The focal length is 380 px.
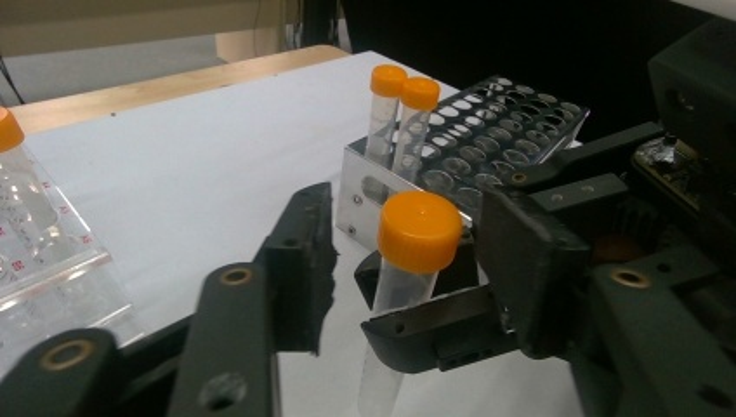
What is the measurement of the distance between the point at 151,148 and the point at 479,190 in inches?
11.26

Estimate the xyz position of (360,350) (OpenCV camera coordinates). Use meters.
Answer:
(-0.004, 0.083, 0.221)

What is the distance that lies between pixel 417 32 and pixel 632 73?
0.650 m

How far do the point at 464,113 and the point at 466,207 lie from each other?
0.404 feet

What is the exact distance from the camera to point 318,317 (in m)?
0.084

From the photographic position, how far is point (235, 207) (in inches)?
11.66

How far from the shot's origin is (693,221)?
10.4 centimetres

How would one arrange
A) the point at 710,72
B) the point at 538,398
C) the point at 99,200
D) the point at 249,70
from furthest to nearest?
the point at 249,70, the point at 99,200, the point at 538,398, the point at 710,72

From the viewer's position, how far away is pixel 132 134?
1.143 feet

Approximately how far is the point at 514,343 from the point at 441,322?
0.077 ft

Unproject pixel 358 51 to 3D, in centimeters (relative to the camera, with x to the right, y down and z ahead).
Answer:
(-3.7, -62.4, 149.4)

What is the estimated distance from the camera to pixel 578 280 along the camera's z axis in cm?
6.8

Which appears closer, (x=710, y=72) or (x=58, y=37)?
(x=710, y=72)

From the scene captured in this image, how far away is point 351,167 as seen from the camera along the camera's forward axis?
256mm

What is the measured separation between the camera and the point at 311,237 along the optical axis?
0.259ft

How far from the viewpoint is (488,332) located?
105mm

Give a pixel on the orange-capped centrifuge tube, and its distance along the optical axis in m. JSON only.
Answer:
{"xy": [408, 287], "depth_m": 0.104}

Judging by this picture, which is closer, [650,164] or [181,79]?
[650,164]
